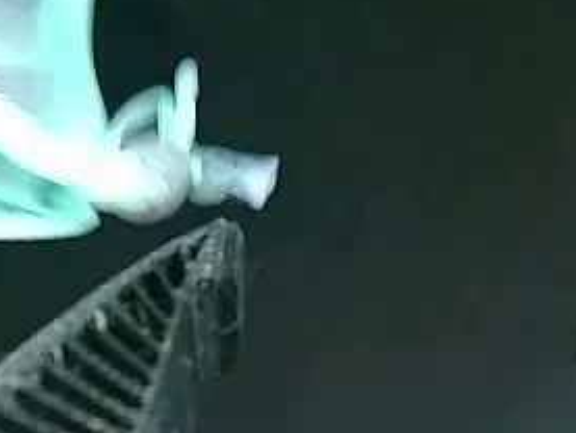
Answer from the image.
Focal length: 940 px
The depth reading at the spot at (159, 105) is 31 centimeters.
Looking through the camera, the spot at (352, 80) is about 32 centimeters away.
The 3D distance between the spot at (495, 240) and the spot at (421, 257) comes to 3 centimeters.
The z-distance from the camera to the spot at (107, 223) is 31 centimeters.
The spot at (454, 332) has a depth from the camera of 32 centimeters.
